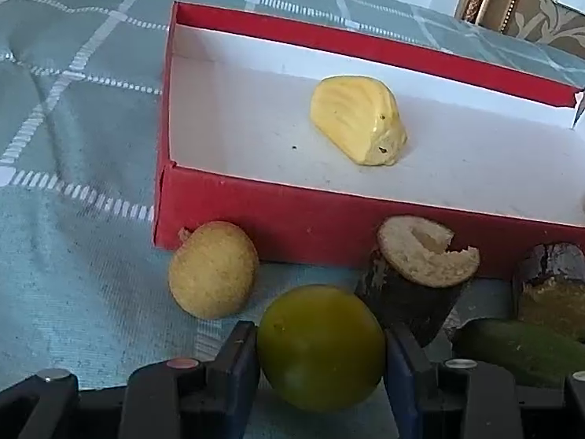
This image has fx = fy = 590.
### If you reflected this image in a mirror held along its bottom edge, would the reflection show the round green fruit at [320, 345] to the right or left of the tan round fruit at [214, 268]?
Right

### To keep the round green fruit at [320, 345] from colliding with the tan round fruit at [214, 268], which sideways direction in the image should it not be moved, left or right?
Left

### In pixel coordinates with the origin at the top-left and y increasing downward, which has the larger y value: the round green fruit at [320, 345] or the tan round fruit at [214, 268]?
The round green fruit

